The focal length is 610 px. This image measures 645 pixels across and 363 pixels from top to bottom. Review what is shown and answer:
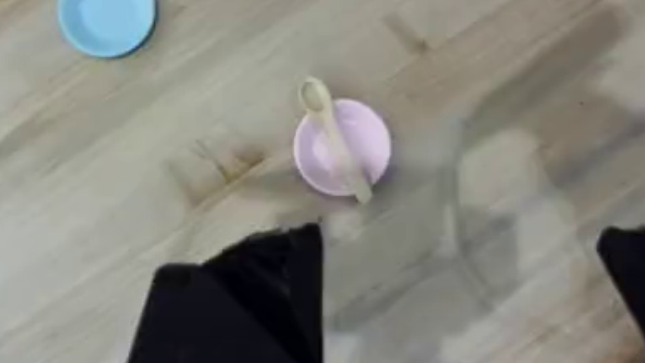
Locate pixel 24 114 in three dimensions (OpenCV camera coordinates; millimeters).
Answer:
(-247, -55, 506)

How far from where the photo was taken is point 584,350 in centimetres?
49.5

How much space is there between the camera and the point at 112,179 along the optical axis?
1.649 feet

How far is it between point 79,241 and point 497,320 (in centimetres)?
34.8

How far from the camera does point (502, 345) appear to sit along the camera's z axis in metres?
0.495

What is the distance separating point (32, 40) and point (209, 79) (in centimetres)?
15.1

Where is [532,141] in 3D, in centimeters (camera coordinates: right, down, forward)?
(17.5, -3.3, 50.8)

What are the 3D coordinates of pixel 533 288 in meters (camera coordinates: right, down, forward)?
(0.174, 0.088, 0.499)

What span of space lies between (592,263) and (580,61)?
16.9 cm

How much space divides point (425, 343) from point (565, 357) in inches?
4.55

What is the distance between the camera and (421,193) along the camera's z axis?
19.85 inches

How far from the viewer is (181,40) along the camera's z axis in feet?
1.681

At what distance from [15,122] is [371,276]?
32.0cm

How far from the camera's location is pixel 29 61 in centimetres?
51.0

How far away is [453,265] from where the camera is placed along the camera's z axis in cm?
50.0

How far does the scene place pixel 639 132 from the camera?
50.9 centimetres

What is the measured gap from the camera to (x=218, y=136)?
0.506 metres

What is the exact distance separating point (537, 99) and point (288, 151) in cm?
21.3
